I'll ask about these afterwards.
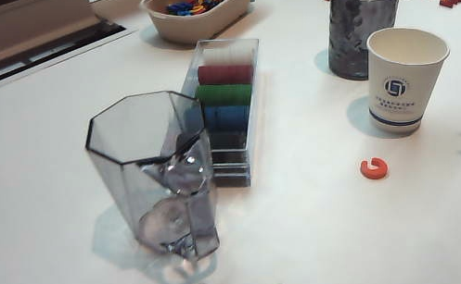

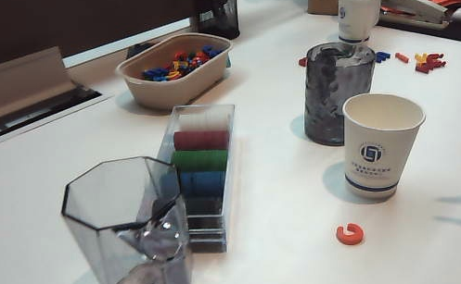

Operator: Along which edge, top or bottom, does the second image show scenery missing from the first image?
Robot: top
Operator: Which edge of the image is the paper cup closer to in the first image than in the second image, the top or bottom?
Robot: top
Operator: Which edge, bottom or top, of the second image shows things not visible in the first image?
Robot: top
